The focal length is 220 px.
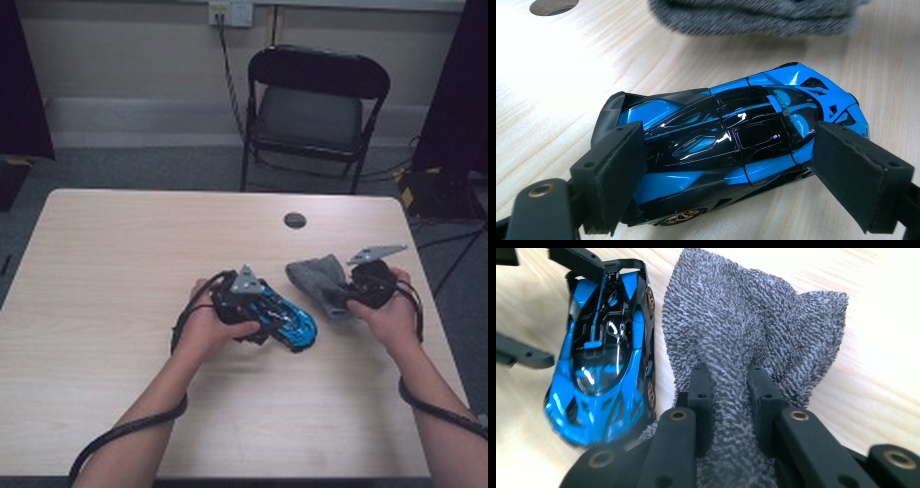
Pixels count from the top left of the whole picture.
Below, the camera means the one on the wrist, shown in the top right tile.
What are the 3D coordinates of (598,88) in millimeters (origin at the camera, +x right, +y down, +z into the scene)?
(-82, -24, 162)

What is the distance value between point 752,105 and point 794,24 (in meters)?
0.081

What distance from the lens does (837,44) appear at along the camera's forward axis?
19.1 cm

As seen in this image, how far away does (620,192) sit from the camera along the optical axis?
6.7 cm

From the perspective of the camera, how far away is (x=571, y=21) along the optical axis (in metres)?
0.213

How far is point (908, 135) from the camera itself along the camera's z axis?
0.457 feet

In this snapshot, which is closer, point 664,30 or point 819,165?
point 819,165

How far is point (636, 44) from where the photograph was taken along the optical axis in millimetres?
192

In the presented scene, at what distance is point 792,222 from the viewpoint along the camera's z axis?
11.0 cm

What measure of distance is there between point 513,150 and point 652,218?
113mm

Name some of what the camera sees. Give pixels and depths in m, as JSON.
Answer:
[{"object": "blue-and-black toy car", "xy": [731, 150], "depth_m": 0.100}]

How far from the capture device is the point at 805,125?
11.4 centimetres

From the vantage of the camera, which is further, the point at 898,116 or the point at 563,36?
the point at 563,36

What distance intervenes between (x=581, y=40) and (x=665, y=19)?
10.0 cm

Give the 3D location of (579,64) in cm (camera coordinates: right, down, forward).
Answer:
(-10.6, -4.6, 17.7)

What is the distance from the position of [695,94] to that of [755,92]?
0.033 m

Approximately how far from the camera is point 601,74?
171 mm

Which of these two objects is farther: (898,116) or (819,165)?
(898,116)
